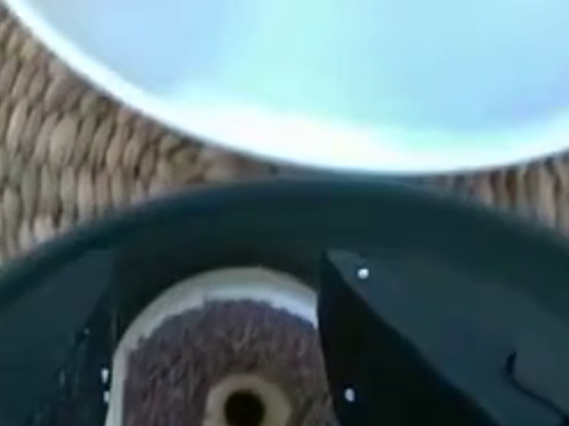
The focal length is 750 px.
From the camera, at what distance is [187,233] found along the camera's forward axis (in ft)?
0.459

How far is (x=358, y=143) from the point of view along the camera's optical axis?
0.147 meters

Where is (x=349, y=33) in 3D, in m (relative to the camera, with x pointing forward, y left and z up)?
(0.167, -0.014, 0.040)

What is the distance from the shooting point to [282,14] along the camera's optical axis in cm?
16.6

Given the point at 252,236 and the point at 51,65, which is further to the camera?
the point at 51,65

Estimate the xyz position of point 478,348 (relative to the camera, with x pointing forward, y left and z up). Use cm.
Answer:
(7.5, -1.8, -1.2)

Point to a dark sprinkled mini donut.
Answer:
[243, 417]

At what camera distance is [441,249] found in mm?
144

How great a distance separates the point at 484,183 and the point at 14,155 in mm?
104

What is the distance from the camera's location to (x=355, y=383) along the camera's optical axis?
0.069 meters

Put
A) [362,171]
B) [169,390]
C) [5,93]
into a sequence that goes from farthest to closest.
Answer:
[5,93]
[362,171]
[169,390]

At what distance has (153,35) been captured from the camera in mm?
161

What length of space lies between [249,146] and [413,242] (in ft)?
0.115

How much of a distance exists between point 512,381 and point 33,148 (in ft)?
0.402

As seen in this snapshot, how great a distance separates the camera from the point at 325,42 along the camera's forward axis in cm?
16.6

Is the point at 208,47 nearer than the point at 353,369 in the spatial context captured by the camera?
No

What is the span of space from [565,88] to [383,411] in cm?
11.9

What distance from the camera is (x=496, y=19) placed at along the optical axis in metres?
0.170
